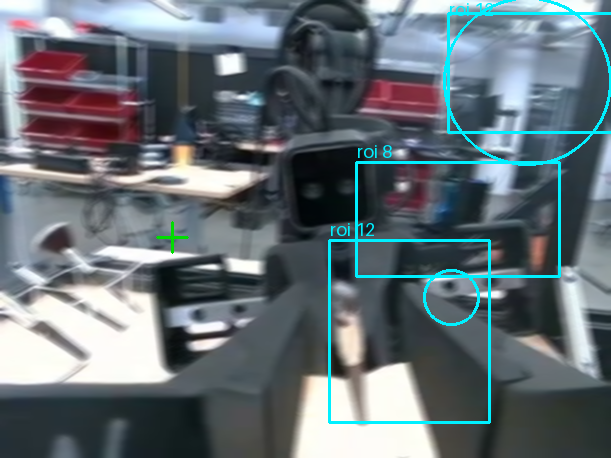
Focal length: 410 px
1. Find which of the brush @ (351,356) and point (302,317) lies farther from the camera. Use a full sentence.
In this photo, of the brush @ (351,356) and point (302,317), the more distant one is the brush @ (351,356).
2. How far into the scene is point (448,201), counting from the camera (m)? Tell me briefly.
Point (448,201) appears at a camera distance of 3.73 m.
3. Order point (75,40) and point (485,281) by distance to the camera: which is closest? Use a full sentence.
Of point (75,40) and point (485,281), the camera is closer to point (485,281).
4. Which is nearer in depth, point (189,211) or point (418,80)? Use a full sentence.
When point (189,211) and point (418,80) are compared by distance to the camera, the closer is point (189,211).
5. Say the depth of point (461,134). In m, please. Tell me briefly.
The picture puts point (461,134) at a depth of 3.81 m.
